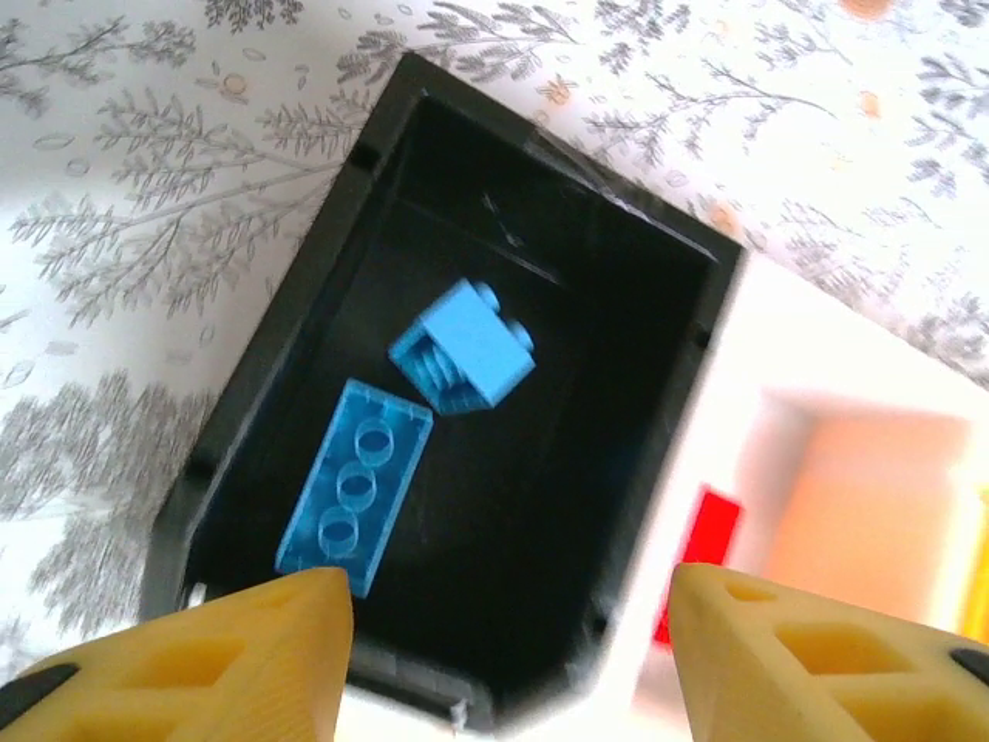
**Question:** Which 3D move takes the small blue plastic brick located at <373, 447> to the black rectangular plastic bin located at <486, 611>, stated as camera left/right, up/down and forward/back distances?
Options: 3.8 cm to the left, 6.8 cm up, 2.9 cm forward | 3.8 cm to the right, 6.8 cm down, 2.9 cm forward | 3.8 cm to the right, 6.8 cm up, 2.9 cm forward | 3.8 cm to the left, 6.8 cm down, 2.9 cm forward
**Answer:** 3.8 cm to the right, 6.8 cm down, 2.9 cm forward

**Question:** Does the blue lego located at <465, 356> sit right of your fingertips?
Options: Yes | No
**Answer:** No

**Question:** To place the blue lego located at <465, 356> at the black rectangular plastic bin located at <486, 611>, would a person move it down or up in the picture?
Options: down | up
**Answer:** down

